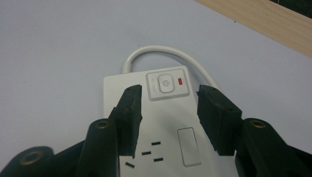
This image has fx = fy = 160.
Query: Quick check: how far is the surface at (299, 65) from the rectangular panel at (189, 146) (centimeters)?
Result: Looks like 17.0 cm.
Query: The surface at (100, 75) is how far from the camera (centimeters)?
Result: Roughly 18.6 cm from the viewpoint.
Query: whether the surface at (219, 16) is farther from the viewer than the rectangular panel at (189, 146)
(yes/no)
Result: yes
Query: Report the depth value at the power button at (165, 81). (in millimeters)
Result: Its depth is about 151 mm.
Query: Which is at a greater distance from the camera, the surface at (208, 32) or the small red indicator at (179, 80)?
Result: The surface at (208, 32).
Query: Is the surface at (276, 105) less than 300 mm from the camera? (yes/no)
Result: yes
